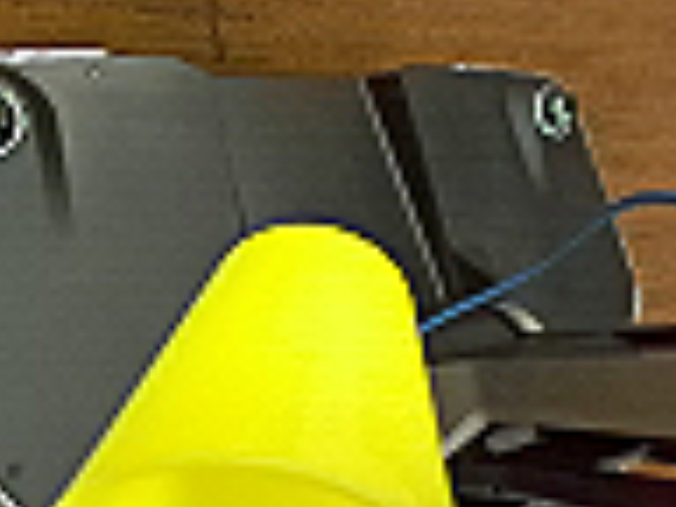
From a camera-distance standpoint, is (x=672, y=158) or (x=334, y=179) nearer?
(x=334, y=179)

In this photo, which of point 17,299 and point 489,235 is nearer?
point 17,299

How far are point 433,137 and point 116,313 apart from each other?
13.35 inches

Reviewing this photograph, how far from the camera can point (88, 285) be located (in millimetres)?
429

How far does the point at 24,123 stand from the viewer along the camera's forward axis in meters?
0.439

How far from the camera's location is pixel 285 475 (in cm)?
9.7

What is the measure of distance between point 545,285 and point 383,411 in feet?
1.766

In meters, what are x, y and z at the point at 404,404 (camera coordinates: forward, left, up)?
(0.119, -0.012, -0.028)

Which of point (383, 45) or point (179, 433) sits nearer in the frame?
point (179, 433)

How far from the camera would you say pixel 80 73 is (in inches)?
18.71

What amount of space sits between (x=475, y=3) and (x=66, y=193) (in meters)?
0.653

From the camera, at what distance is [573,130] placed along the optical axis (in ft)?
2.299

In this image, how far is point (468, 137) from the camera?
0.634 metres

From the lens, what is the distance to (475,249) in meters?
0.596

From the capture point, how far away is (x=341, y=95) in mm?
644

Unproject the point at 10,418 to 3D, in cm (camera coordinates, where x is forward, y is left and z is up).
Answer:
(38.4, 20.1, -10.2)

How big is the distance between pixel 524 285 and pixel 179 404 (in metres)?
0.524
